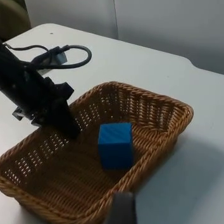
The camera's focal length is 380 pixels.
How wide is the blue cube located at (x=114, y=144), so I know how far to open the claw? [mm] Answer in a sentence.
That'd be about 51 mm.

How long is the blue cube located at (x=114, y=144), measured along its longest visible side? [mm] Tell me briefly.
Estimated 73 mm.

From this vantage point, how far off is the blue cube located at (x=114, y=144)? [mm] Answer in a sentence.
Its depth is about 581 mm.

